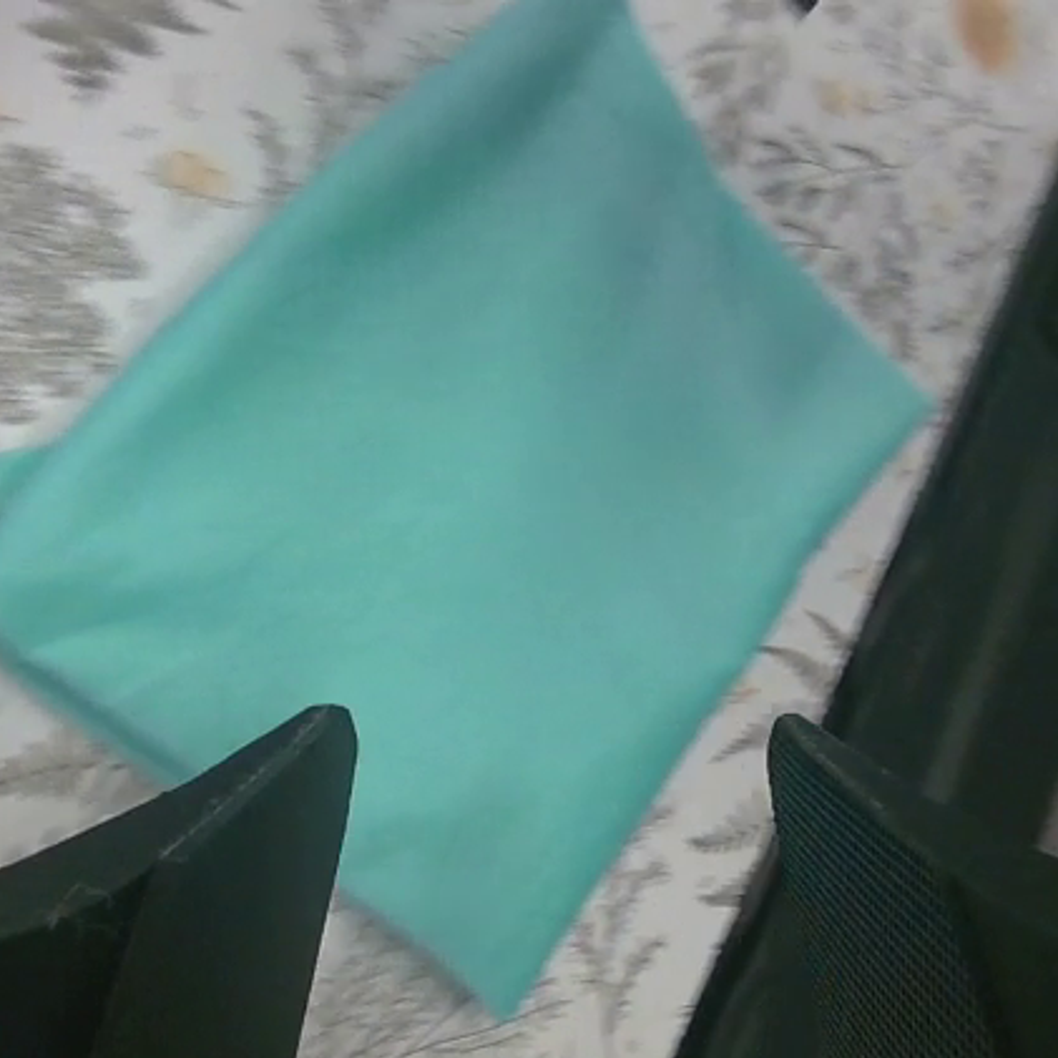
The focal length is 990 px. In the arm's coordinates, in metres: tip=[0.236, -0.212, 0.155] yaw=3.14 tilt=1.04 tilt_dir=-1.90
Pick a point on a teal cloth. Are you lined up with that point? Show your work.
Teal cloth: at (483, 466)
Where the gripper would land if lowered straight down: (313, 708)
Gap right in the picture ≈ 0.042 m
Gap up in the picture ≈ 0.068 m
Picture right, in the arm's axes = (cos(yaw), sin(yaw)) = (cos(3.14), sin(3.14)) = (-1.000, 0.002)
Picture up, in the arm's axes = (-sin(yaw), cos(yaw)) = (-0.002, -1.000)
Move = gap right * picture right + gap up * picture up = 0.042 * (-1.000, 0.002) + 0.068 * (-0.002, -1.000) = (-0.042, -0.068) m
Goal = tip + move = (0.236, -0.212) + (-0.042, -0.068) = (0.194, -0.280) m
Distance to move = sqrt((-0.042)^2 + (-0.068)^2) = 0.080 m
Lined up (within 0.02 m)? 0.080 >= 0.02, so no
